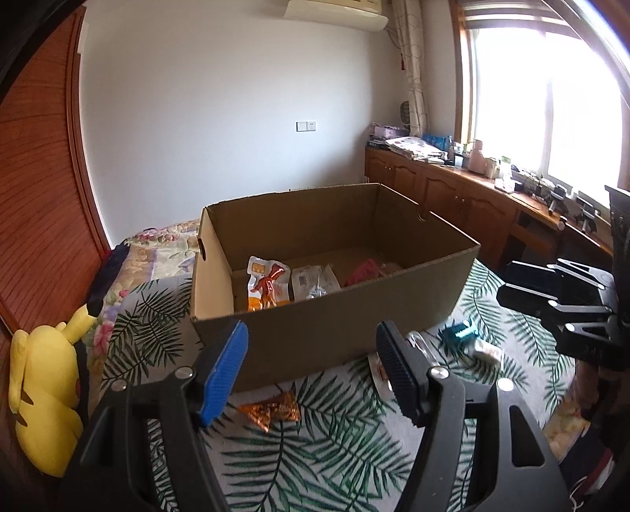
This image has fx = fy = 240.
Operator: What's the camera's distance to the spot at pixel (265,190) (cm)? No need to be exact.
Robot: 201
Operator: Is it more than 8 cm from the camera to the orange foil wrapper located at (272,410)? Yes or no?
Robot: Yes
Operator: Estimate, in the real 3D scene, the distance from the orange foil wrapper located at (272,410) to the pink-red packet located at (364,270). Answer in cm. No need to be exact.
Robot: 23
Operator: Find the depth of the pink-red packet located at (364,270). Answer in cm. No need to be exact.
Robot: 34
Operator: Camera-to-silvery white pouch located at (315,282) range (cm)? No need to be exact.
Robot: 34
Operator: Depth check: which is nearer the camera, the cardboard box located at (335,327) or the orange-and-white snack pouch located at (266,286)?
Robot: cardboard box
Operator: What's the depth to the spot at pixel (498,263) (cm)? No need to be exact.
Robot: 109
